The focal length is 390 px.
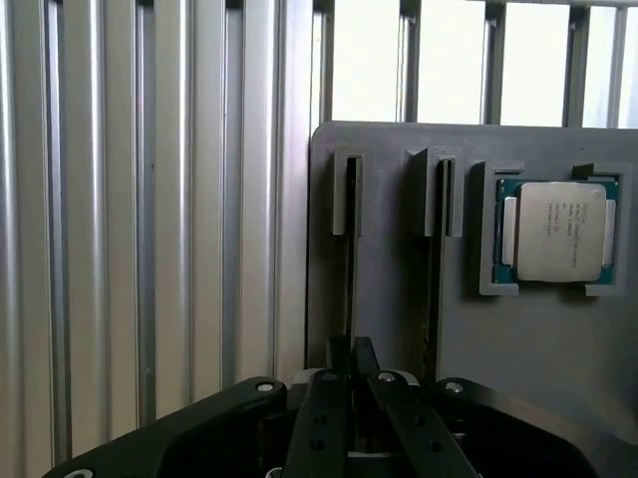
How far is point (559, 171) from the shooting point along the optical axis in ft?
0.586

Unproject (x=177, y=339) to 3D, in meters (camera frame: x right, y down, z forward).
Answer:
(-0.066, 0.045, 0.185)

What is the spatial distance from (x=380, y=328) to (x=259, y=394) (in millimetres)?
91

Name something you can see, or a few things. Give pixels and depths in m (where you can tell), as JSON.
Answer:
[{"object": "bare tabletop", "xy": [120, 198], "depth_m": 0.181}, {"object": "ram", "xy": [352, 279]}, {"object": "processor", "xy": [558, 230], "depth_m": 0.165}]

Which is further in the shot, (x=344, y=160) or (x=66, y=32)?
(x=66, y=32)

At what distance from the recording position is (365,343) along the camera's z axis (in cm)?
14.6

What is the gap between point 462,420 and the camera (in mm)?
98

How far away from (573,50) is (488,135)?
6.1cm

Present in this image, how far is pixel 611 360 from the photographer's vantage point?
7.27 inches

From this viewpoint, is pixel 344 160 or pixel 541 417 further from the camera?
pixel 344 160

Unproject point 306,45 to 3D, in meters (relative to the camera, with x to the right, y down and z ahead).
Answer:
(-0.005, -0.091, 0.179)

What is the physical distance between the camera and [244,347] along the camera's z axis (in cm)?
18.6

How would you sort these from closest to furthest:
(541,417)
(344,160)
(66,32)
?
(541,417) < (344,160) < (66,32)

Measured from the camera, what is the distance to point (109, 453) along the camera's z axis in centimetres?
7.6

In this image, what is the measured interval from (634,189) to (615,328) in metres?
0.065

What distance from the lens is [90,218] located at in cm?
18.1

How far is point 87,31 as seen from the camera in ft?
0.576

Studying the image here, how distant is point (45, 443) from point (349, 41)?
0.238 metres
